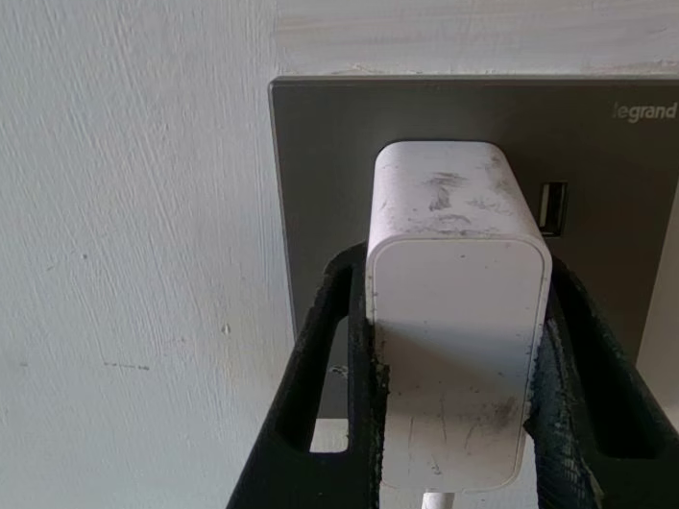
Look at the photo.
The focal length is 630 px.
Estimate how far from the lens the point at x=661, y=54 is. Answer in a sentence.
Its depth is about 135 mm.
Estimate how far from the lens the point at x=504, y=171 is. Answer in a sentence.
Its depth is about 122 mm.
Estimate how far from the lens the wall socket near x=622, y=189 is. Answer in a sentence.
Its depth is about 137 mm.
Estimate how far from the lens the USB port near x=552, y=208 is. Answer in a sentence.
Its depth is about 141 mm.
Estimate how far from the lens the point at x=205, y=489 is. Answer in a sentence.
Its depth is about 203 mm.
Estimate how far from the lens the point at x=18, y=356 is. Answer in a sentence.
Its depth is about 184 mm.
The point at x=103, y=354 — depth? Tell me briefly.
Roughly 182 mm.
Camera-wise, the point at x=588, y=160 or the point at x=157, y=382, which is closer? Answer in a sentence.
The point at x=588, y=160 is closest.
